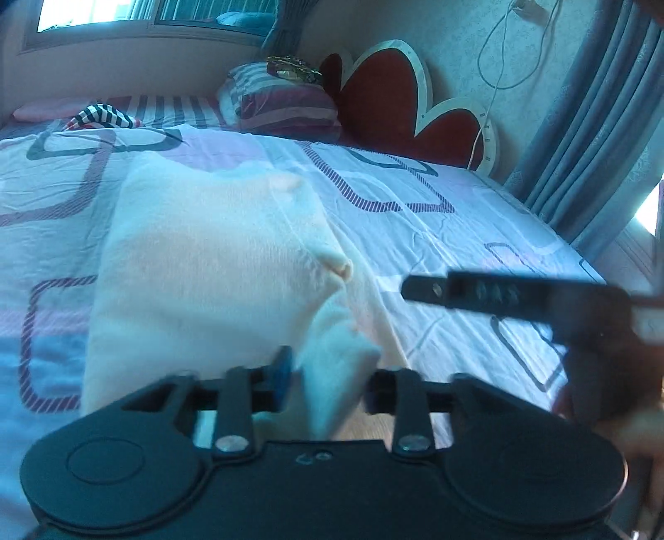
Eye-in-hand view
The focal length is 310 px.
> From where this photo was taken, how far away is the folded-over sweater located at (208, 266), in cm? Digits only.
17.4
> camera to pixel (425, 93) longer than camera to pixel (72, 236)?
Yes.
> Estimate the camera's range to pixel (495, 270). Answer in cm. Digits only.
40.5
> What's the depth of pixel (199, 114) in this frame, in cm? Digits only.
126.6
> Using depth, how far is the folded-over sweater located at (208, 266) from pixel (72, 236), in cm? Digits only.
15.2
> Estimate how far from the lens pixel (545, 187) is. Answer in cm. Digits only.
73.4
